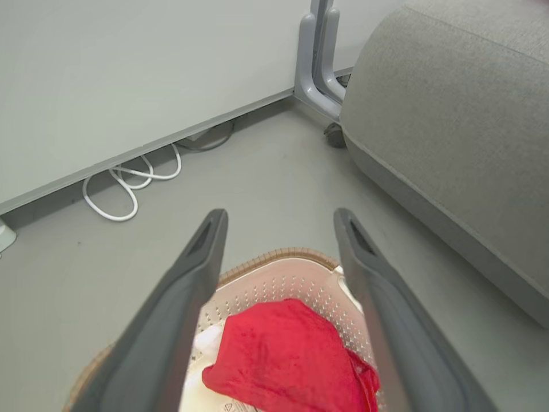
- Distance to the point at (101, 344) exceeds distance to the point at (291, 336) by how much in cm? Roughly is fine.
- Just about 9 cm.
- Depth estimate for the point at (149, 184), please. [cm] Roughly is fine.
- Estimated at 58 cm.
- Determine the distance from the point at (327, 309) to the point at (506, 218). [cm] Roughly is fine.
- Estimated: 25 cm.
